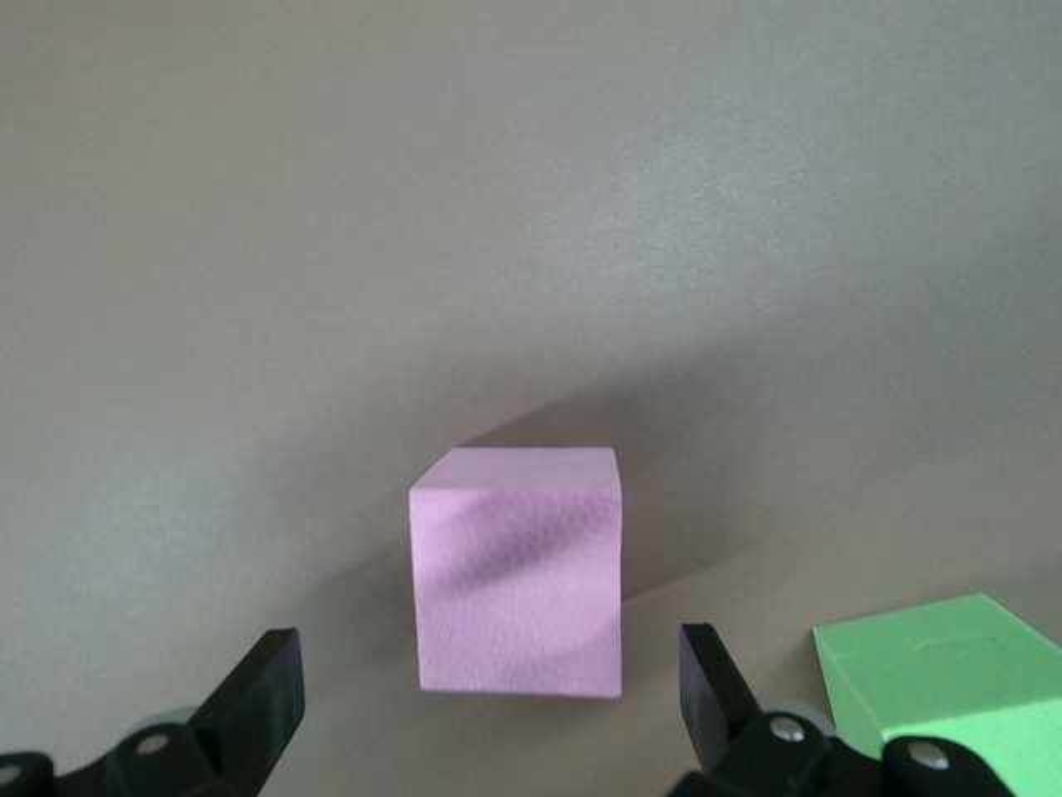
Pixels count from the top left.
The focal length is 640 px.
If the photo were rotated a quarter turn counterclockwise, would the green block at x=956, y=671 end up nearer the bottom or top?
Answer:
Top.
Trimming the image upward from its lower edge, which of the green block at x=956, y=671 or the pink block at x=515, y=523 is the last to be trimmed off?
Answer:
The pink block.
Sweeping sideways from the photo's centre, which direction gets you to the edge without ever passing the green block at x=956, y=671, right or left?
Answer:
Left.
